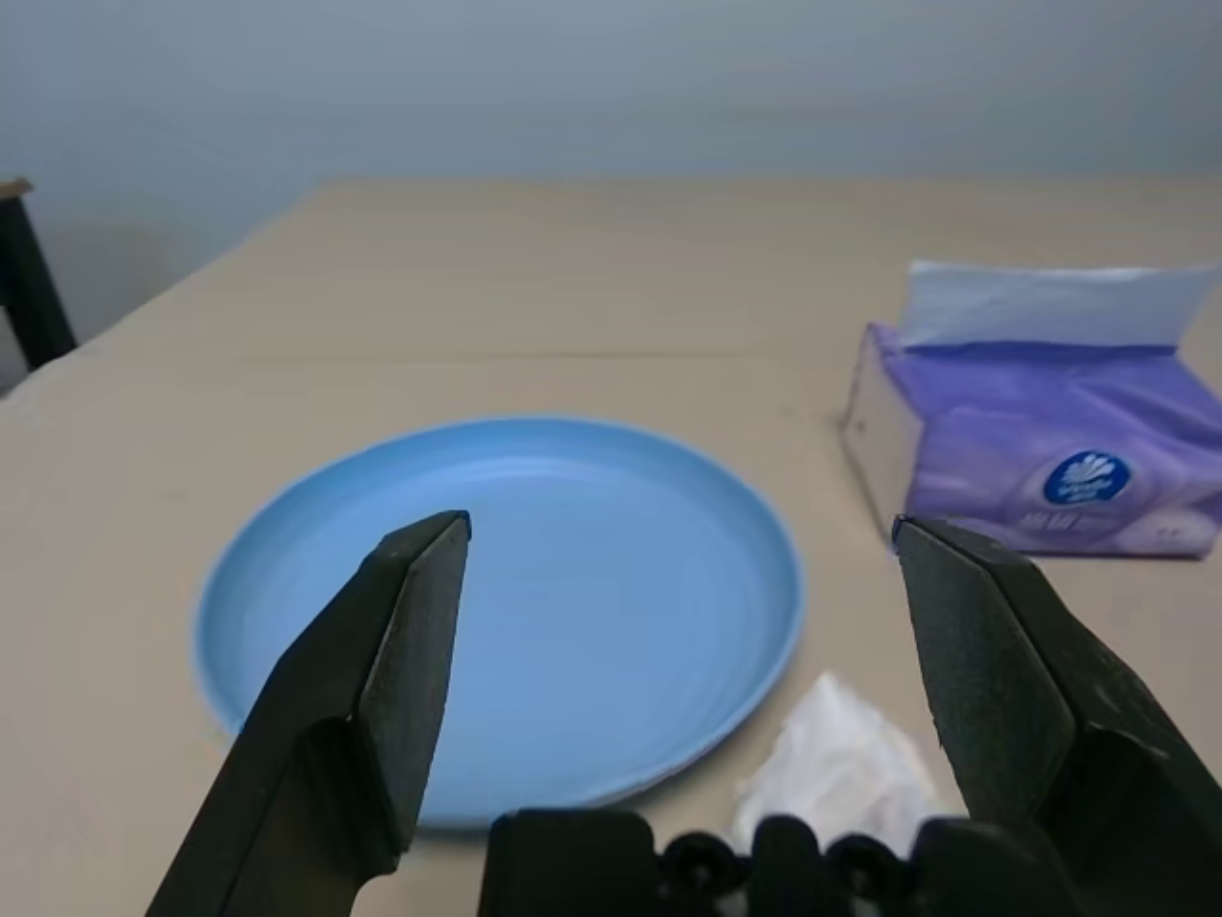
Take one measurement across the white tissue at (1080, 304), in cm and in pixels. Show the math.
Actual size ≈ 10.2 cm
Endpoints: (907, 304), (1201, 304)
Apparent size = 1201 - 907 = 294 px
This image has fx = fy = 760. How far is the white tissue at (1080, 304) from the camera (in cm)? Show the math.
Distance from the camera = focal length · actual size / apparent size = 760 · 10.2 / 294 = 26.4 cm
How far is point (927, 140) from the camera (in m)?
1.245
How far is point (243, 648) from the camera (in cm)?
22.1
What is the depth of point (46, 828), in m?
0.188
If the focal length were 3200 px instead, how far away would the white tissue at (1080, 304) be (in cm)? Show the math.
Distance from the camera = focal length · actual size / apparent size = 3200 · 10.2 / 294 = 111.0 cm
